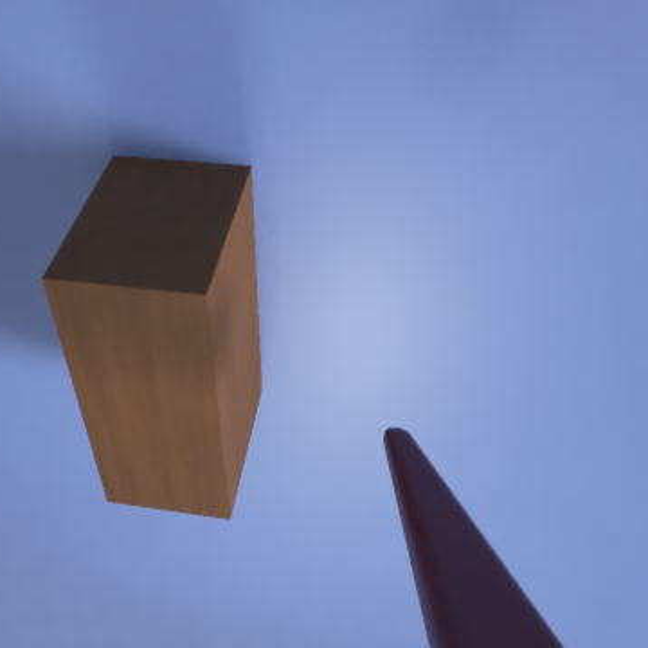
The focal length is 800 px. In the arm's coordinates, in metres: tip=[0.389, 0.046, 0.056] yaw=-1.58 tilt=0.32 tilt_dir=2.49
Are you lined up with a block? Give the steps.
Block: pixel (162, 330)
Where the gripper would land: (192, 382)
Error right in the image ≈ -0.004 m
Error up in the image ≈ 0.011 m
Image right, in the arm's axes = (cos(yaw), sin(yaw)) = (cos(-1.58), sin(-1.58)) = (-0.009, -1.000)
Image up, in the arm's axes = (-sin(yaw), cos(yaw)) = (1.000, -0.009)
Move = error right · image right + error up · image up = -0.004 · (-0.009, -1.000) + 0.011 · (1.000, -0.009) = (0.011, 0.004) m
New position = tip + move = (0.389, 0.046) + (0.011, 0.004) = (0.400, 0.050) m
Distance to move = √(0.011² + 0.004²) = 0.012 m
Lined up (within 0.02 m)? 0.012 < 0.02, so yes
